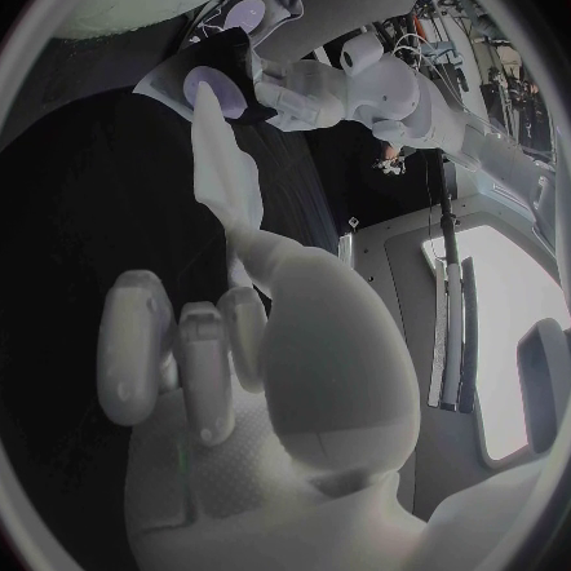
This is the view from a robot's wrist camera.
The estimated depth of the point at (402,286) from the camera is 1596 millimetres.
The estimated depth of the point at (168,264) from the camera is 453 millimetres.
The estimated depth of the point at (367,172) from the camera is 2316 millimetres.
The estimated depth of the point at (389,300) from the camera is 1595 millimetres.
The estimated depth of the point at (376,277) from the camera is 1889 millimetres.
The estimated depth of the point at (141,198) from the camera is 381 millimetres.
